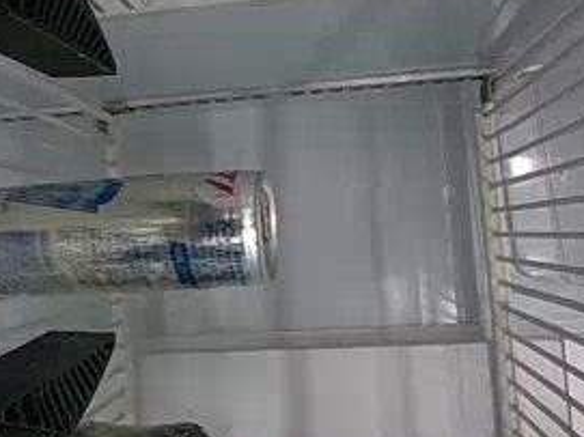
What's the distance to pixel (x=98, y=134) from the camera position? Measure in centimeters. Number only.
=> 34.1
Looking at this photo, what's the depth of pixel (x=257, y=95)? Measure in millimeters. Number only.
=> 340
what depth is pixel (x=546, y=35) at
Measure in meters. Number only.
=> 0.237
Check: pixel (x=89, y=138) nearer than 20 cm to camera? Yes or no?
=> no
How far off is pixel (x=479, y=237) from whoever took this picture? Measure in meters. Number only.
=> 0.346
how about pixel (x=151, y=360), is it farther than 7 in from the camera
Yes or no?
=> yes
